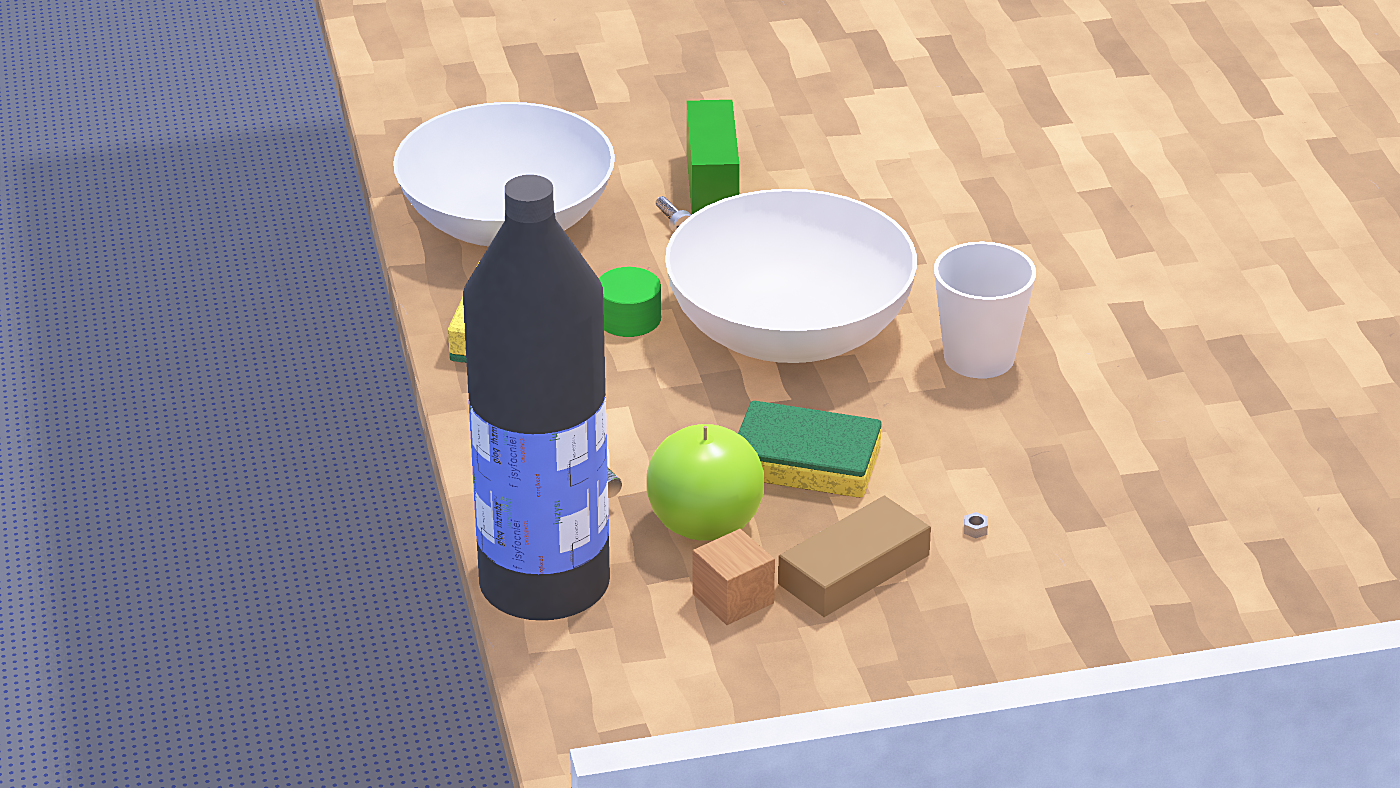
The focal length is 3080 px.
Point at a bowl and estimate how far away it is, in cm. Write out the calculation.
Pixel: (494, 150)
Opposite edges: (402, 190), (612, 149)
Apparent size = √((612 - 402)² + (190 - 149)²) = 214 px
True size ≈ 16.7 cm
Distance from the camera = focal length × true size / apparent size = 3080 × 16.7 / 214 = 240.4 cm
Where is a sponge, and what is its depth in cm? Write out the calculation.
Pixel: (813, 447)
Opposite edges: (746, 439), (875, 459)
Apparent size = √((875 - 746)² + (459 - 439)²) = 131 px
True size ≈ 9.2 cm
Distance from the camera = focal length × true size / apparent size = 3080 × 9.2 / 131 = 216.3 cm
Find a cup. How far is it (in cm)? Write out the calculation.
Pixel: (982, 305)
Opposite edges: (985, 242), (985, 377)
Apparent size = 377 - 242 = 135 px
True size ≈ 9.9 cm
Distance from the camera = focal length × true size / apparent size = 3080 × 9.9 / 135 = 225.9 cm
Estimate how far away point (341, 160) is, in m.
3.778
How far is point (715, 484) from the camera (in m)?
2.050
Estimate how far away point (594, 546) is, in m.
2.017
